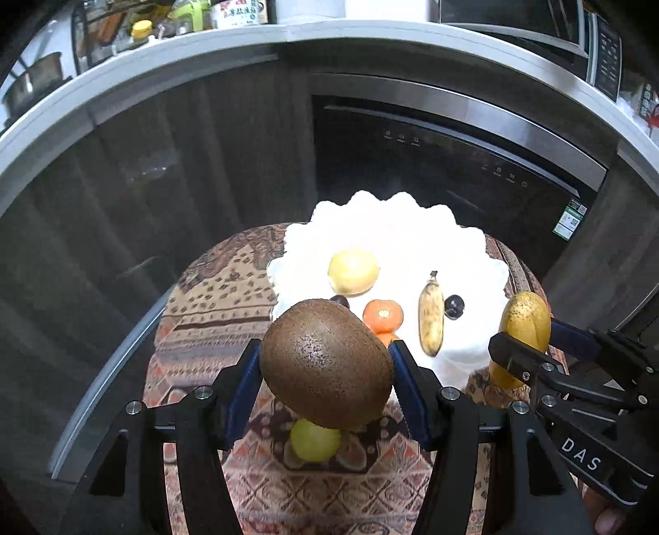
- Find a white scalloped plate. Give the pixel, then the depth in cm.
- x=474, y=255, 29.5 centimetres
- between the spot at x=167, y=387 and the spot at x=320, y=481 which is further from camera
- The spot at x=167, y=387 is farther.
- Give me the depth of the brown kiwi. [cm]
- Roughly 8.6 centimetres from the viewpoint.
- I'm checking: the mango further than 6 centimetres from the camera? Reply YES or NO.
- YES
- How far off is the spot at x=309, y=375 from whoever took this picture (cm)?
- I'd say 8.6 centimetres.
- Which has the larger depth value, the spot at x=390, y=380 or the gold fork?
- I can't find the gold fork in this picture.
